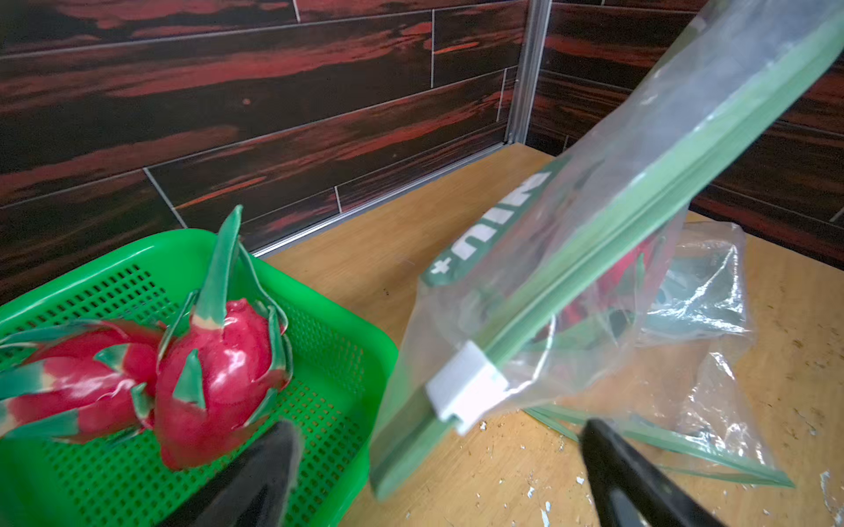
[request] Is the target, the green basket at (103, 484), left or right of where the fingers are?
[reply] Left, I think.
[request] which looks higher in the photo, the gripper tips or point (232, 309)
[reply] In the photo, point (232, 309) appears higher than the gripper tips.
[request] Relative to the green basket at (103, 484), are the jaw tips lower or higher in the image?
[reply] The jaw tips are higher in the image.
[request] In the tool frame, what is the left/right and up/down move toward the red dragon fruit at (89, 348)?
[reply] It's 269 millimeters to the left and 70 millimeters down.
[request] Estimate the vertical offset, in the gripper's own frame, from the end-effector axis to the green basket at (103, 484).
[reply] The up/down move of the end effector in its own frame that lines it up with the green basket at (103, 484) is 182 millimeters down.
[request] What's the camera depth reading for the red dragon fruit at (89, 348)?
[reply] Maybe 232 millimeters.
